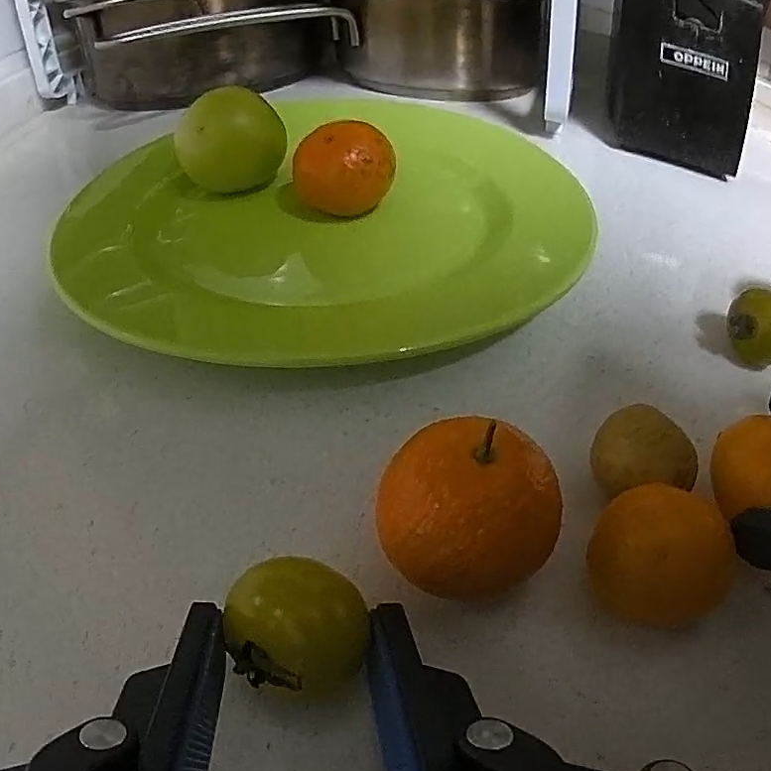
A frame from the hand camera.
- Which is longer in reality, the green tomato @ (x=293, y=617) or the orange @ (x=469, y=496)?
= orange
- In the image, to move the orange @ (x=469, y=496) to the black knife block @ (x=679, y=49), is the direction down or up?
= up
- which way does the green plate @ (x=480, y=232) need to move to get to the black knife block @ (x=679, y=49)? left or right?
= right
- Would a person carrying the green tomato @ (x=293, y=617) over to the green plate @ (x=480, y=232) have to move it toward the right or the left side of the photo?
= right
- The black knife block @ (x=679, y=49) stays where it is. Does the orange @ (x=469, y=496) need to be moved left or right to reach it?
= right
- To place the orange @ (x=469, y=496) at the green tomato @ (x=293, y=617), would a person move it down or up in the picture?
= down
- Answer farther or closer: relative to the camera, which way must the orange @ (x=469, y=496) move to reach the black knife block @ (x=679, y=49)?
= farther
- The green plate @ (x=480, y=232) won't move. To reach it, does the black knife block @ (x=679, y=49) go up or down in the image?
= down
